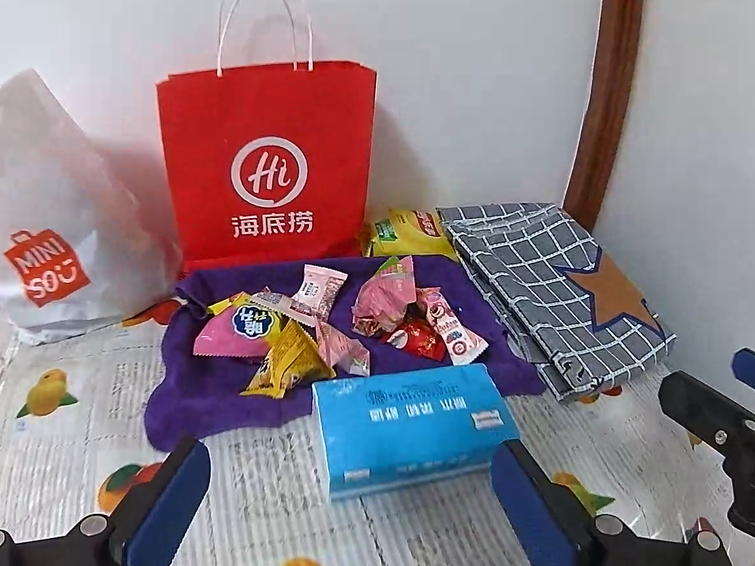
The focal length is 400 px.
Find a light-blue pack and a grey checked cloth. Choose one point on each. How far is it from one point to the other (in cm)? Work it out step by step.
Light-blue pack: at (406, 428), depth ≈ 28.5 cm
Grey checked cloth: at (509, 248), depth ≈ 54.0 cm
Gap across the image ≈ 27.7 cm
Depth gap = 54.0 − 28.5 = 25.5 cm
Straight-line distance = √(gap across the image² + depth gap²) = √(27.7² + 25.5²) = 37.7 cm
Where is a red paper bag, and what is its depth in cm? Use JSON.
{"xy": [266, 146], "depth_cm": 37.7}
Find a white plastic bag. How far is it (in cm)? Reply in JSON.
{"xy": [49, 236], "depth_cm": 31.1}
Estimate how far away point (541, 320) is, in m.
0.41
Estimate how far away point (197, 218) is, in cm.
41.5
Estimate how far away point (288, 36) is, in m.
0.39
